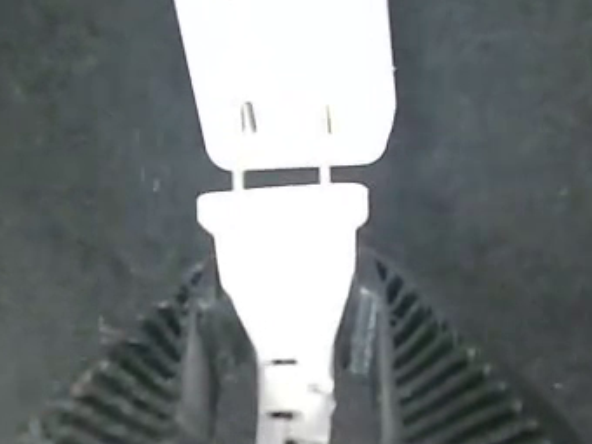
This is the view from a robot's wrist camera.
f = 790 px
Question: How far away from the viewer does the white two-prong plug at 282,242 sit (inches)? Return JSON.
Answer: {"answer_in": 4.7}

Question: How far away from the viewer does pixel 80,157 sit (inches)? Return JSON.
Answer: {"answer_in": 6.0}

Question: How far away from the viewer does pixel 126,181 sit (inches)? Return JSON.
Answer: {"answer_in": 6.0}

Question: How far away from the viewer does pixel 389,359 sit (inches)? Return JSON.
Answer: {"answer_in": 4.2}

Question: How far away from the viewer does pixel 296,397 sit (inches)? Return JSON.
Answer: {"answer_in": 4.8}

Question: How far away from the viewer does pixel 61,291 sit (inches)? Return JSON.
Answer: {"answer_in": 6.7}

